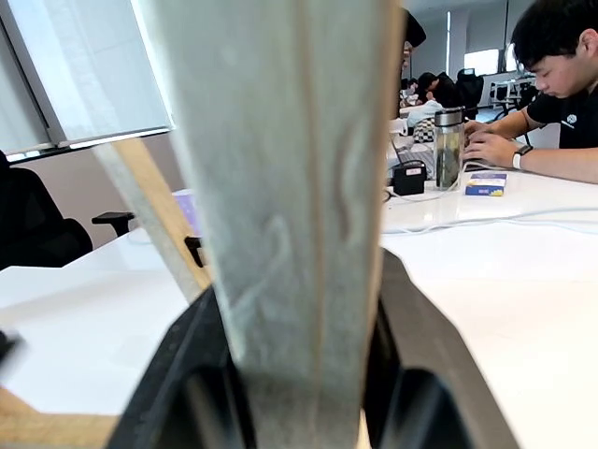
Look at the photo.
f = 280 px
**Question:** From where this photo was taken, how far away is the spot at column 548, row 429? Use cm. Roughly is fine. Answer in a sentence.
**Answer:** The camera is 21 centimeters from the spot at column 548, row 429.

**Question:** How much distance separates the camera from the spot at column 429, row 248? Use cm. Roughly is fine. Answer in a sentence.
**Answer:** That's 48 centimeters.

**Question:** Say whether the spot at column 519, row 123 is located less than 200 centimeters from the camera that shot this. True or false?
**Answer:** true

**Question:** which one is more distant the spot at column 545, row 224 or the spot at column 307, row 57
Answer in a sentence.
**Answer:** The spot at column 545, row 224 is deeper.

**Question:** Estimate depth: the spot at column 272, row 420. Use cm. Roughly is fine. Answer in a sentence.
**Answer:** It's about 6 centimeters away.

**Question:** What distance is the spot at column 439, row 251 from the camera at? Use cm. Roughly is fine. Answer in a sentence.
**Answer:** The spot at column 439, row 251 sits about 46 centimeters away.

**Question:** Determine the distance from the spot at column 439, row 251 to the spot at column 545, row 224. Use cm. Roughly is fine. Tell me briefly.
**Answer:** Estimated: 20 centimeters.

